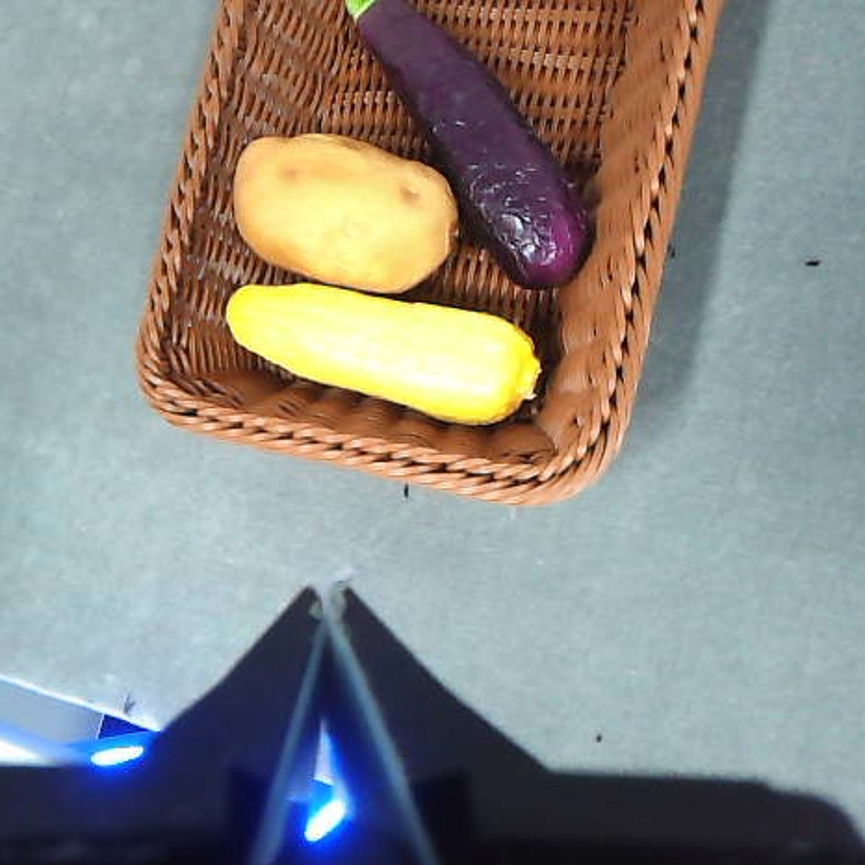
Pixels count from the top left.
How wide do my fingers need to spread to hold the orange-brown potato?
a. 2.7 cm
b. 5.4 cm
b.
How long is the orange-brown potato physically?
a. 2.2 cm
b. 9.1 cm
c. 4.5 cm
b.
